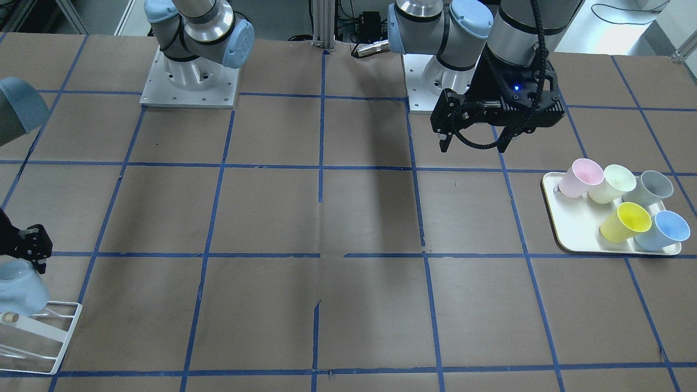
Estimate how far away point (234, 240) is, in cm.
86.4
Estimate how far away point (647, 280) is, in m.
0.861
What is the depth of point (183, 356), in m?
0.736
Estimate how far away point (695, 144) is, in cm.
106.9
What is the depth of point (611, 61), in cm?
122.2
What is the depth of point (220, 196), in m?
0.914
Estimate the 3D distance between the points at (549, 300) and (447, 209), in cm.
29.6
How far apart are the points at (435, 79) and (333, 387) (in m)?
0.838
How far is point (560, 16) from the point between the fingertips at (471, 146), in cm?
23.4
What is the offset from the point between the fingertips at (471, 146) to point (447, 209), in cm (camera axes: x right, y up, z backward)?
4.8, -10.8, -33.6
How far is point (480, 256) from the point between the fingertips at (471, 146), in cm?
36.2
